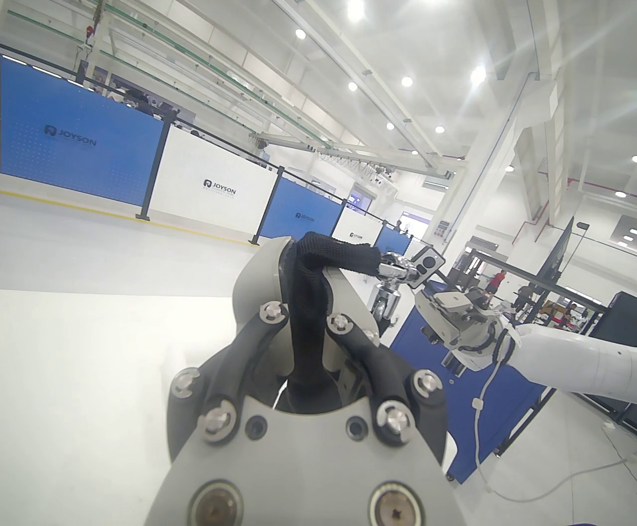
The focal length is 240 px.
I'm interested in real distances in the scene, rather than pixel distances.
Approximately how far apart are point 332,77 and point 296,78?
93.0cm

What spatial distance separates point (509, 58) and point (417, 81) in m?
1.674

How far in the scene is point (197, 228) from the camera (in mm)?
3268

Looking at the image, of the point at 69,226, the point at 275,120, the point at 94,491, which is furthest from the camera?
the point at 275,120

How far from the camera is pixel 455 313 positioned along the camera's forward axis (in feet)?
0.874

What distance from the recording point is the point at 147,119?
7.626ft

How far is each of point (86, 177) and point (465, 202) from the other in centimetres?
692.6

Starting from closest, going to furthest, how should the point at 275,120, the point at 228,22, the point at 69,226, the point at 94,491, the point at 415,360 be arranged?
1. the point at 94,491
2. the point at 415,360
3. the point at 69,226
4. the point at 228,22
5. the point at 275,120

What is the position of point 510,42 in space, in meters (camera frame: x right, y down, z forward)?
(3.214, -3.521, 3.357)

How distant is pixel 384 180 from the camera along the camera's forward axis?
7632mm

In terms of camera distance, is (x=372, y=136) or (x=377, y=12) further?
(x=372, y=136)

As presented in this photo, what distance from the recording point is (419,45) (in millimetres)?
3973

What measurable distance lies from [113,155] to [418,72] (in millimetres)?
5504

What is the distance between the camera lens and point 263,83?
626.8 centimetres

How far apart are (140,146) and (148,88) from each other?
198.16 inches

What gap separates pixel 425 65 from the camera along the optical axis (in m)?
4.364

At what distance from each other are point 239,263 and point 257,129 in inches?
241.31

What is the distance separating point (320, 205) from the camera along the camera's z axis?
3933 mm

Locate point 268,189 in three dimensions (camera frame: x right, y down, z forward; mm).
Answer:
(-573, -1050, 3395)

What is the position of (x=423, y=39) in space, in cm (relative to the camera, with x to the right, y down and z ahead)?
(196.5, -384.9, 382.7)

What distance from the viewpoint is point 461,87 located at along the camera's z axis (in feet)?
15.167

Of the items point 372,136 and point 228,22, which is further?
point 372,136

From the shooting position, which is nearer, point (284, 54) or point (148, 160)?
point (148, 160)
